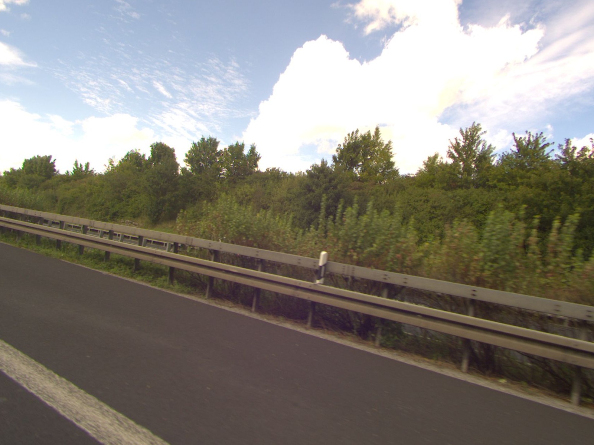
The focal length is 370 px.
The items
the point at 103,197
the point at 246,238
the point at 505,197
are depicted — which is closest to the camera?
the point at 246,238

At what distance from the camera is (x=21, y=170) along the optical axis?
7883 cm

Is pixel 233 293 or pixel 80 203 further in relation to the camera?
pixel 80 203

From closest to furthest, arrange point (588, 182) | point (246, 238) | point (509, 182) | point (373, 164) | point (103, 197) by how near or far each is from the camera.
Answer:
1. point (246, 238)
2. point (588, 182)
3. point (509, 182)
4. point (373, 164)
5. point (103, 197)

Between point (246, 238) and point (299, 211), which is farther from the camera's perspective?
point (299, 211)

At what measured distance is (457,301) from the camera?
222 inches

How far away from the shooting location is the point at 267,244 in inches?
332

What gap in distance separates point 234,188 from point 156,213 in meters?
10.1

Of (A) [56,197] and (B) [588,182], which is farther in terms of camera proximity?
(A) [56,197]

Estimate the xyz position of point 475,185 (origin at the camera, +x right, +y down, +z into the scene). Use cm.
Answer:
(1412, -280, 2924)

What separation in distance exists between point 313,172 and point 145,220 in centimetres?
2685

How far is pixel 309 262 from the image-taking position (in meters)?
6.77

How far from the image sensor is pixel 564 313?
477 centimetres

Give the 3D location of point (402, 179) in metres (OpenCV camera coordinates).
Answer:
(9.88, -3.88, 34.33)

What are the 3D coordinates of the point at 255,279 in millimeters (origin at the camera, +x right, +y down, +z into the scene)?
(-818, 1069, 7141)

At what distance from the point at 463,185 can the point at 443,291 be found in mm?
27868

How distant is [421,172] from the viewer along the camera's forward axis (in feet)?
109

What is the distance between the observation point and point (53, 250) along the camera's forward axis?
11.4 meters

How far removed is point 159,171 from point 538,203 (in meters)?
37.6

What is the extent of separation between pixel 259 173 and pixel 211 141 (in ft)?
34.5

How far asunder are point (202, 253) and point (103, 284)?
8.31 ft

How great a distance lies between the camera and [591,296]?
505cm

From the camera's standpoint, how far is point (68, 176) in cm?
7290
